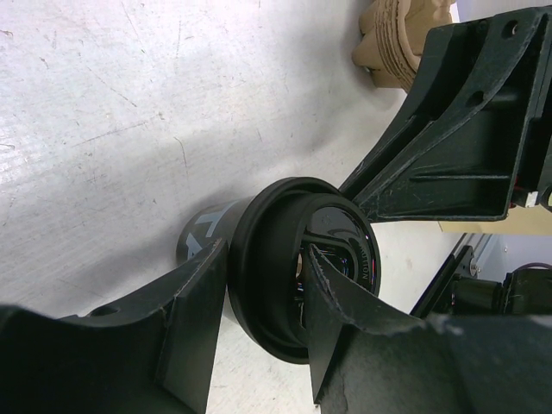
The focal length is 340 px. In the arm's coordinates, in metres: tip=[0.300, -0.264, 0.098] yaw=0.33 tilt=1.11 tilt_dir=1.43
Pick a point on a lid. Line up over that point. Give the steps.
Lid: pixel (276, 285)
Going straight down, the gripper lands at: (262, 250)
Offset right in the image ≈ -0.006 m (measured parallel to the ground, though from here the point appears right of the landing spot)
Offset up in the image ≈ -0.012 m
Image right, in the arm's axes = (cos(yaw), sin(yaw)) = (cos(0.33), sin(0.33)) = (0.946, 0.324)
Image up, in the arm's axes = (-sin(yaw), cos(yaw)) = (-0.324, 0.946)
Move = offset right × image right + offset up × image up = -0.006 × (0.946, 0.324) + (-0.012) × (-0.324, 0.946) = (-0.002, -0.013) m
New position = tip + move = (0.300, -0.264) + (-0.002, -0.013) = (0.298, -0.277) m
Distance to move = √((-0.002)² + (-0.013)²) = 0.013 m
Already lined up (within 0.02 m)? 0.013 < 0.02, so yes
